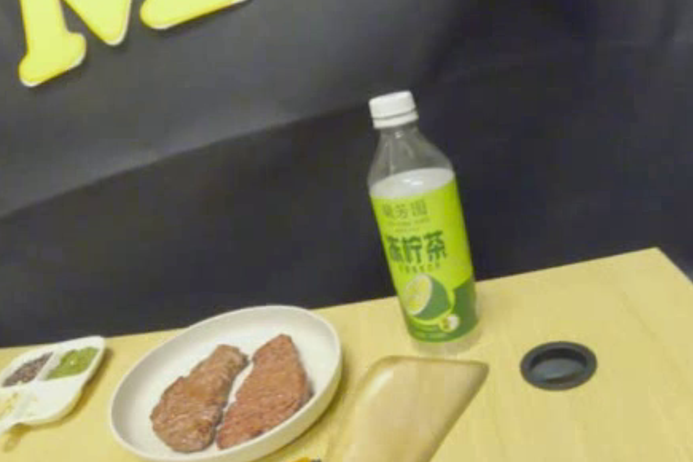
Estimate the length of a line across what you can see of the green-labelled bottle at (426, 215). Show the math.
Physical span ~ 6.0 cm
Edge pixels: (378, 226), (462, 208)
Apparent span = sqrt((462 - 378)**2 + (226 - 208)**2) = 86 px
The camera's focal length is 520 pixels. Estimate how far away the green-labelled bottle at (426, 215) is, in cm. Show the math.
Distance = focal length * physical span / apparent span = 520 * 6.0 / 86 = 36.3 cm
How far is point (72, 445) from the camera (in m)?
0.381
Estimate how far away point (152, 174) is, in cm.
59.8
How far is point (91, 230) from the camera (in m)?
0.637
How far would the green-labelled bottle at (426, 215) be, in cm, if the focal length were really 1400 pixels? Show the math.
Distance = focal length * physical span / apparent span = 1400 * 6.0 / 86 = 97.7 cm
